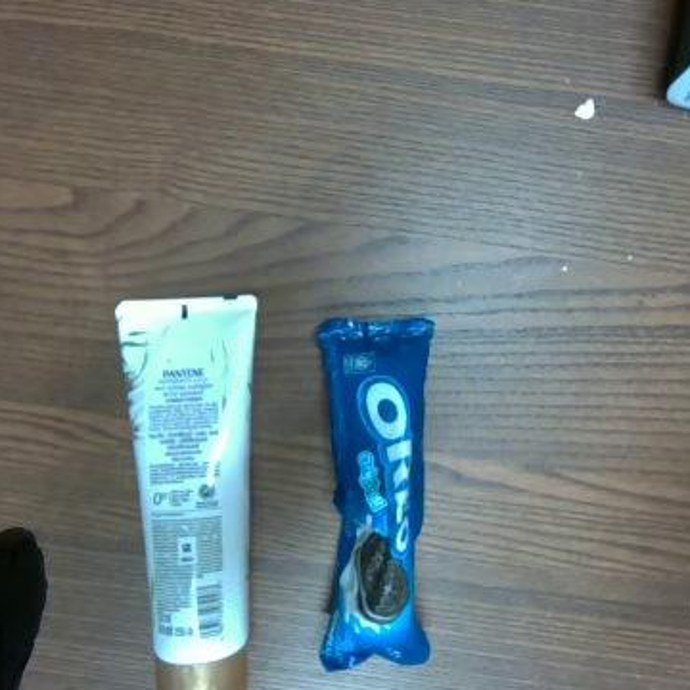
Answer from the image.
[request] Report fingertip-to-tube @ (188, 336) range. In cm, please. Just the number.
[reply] 26.4
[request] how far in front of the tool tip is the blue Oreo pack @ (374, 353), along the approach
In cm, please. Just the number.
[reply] 22.3
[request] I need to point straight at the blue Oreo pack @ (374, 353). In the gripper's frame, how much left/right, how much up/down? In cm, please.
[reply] 0.5 right / 7.5 down
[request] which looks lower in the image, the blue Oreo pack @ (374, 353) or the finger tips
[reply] the finger tips
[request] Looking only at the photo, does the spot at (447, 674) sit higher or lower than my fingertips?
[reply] lower
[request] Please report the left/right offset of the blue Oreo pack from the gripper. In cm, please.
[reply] 0.5 right
